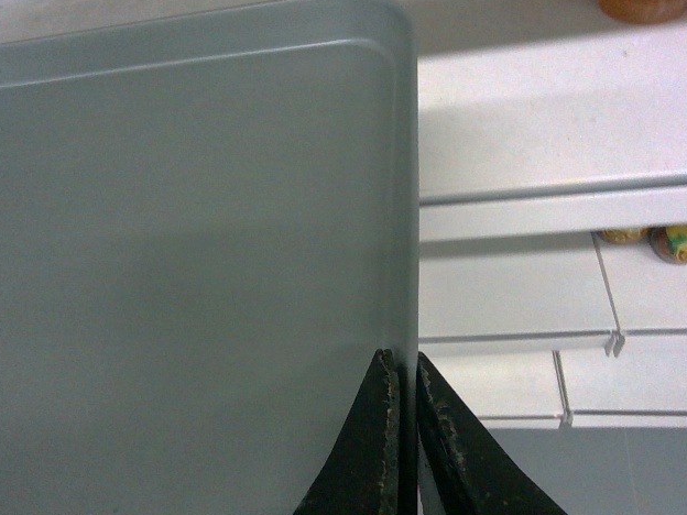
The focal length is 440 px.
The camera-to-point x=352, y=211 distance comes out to 13.1 centimetres.
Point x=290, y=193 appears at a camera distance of 14.0 centimetres.
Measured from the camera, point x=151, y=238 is 14.1 centimetres away.
